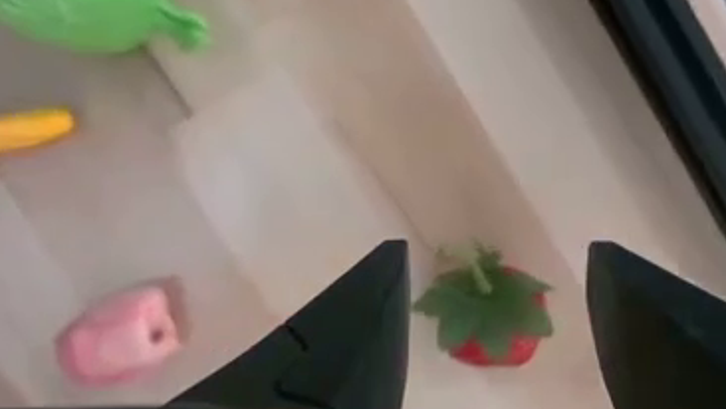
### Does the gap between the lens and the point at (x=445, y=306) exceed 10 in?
No

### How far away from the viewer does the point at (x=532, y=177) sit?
202 mm, roughly.

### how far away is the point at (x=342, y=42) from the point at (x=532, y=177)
About 73 mm, straight-line.

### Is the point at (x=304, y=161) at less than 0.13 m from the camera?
No

